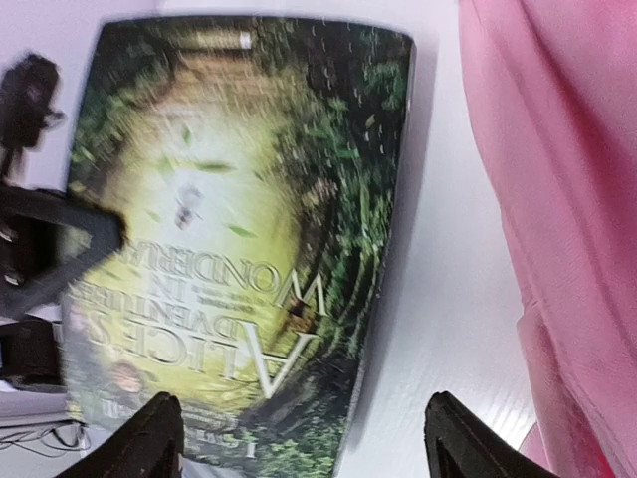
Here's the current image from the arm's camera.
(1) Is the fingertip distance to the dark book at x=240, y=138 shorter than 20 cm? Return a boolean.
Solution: True
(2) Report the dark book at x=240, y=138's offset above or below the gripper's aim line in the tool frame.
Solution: 6.6 cm up
